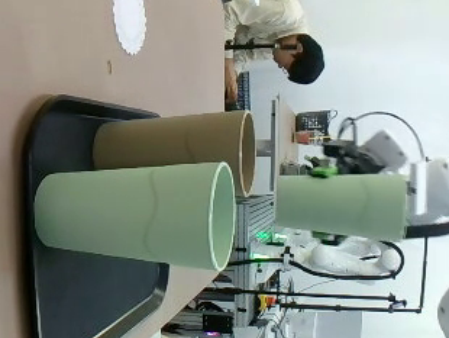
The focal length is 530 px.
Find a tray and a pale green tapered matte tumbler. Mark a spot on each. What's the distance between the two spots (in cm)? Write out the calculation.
Tray: pixel (86, 298), depth ≈ 54.0 cm
Pale green tapered matte tumbler: pixel (170, 215), depth ≈ 37.0 cm
Offset in the image plane ≈ 12.9 cm
Depth offset = 54.0 - 37.0 = 17.0 cm
Straight-line distance = sqrt(offset in the image plane^2 + depth offset^2) = sqrt(12.9^2 + 17.0^2) = 21.3 cm
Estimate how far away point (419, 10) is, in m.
3.021
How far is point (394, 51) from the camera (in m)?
3.088
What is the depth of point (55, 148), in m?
0.446
